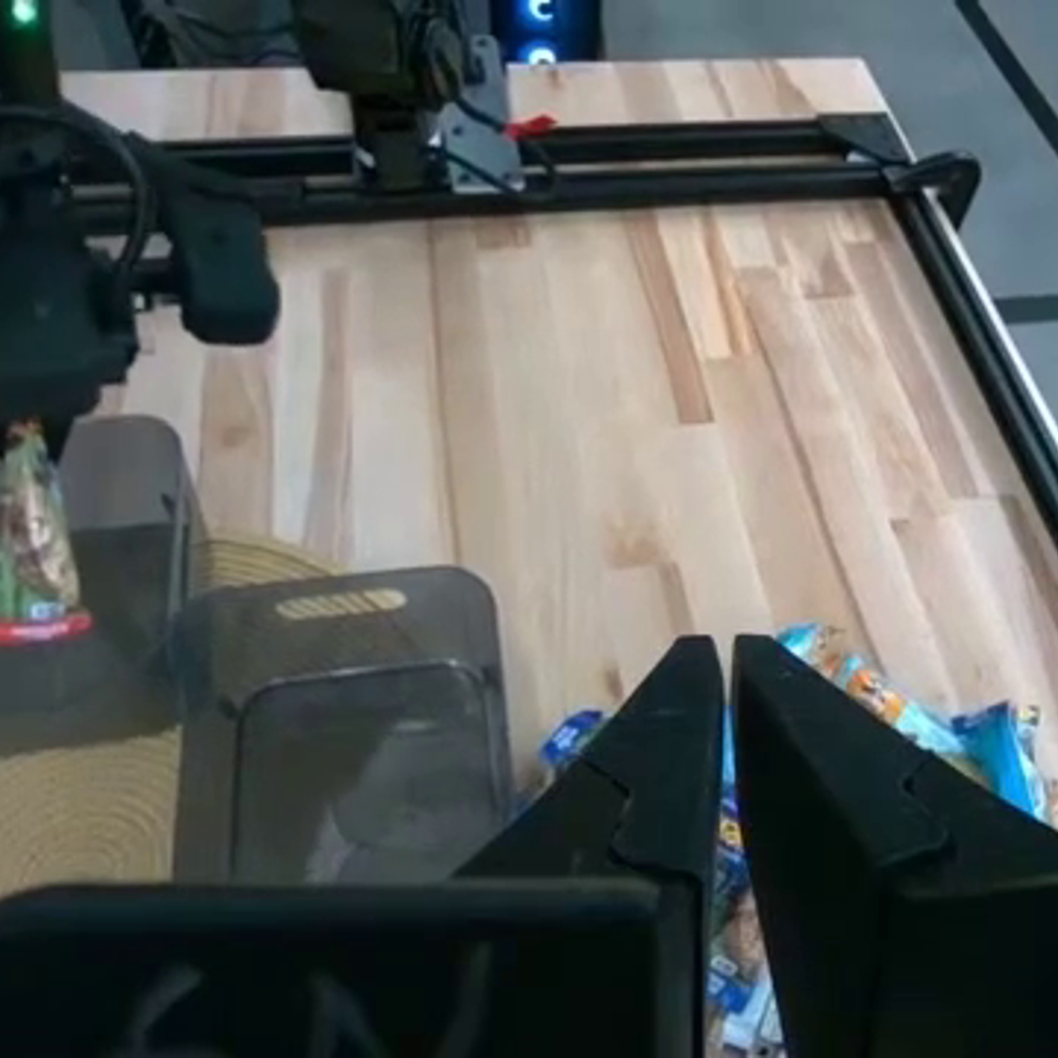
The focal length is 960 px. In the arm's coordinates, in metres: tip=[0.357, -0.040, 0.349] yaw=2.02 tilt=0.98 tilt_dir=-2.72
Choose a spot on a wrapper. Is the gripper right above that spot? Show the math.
Wrapper: pixel (27, 612)
Where the gripper would land: below the image
Gap right in the image ≈ -0.248 m
Gap up in the image ≈ 0.140 m
Image right, in the arm's axes = (cos(yaw), sin(yaw)) = (cos(2.02), sin(2.02)) = (-0.434, 0.901)
Image up, in the arm's axes = (-sin(yaw), cos(yaw)) = (-0.901, -0.434)
Move = gap right × image right + gap up × image up = -0.248 × (-0.434, 0.901) + 0.140 × (-0.901, -0.434) = (-0.019, -0.284) m
Goal = tip + move = (0.357, -0.040) + (-0.019, -0.284) = (0.338, -0.324) m
Length of the move = √((-0.019)² + (-0.284)²) = 0.285 m
Lined up (within 0.02 m)? 0.285 ≥ 0.02, so no
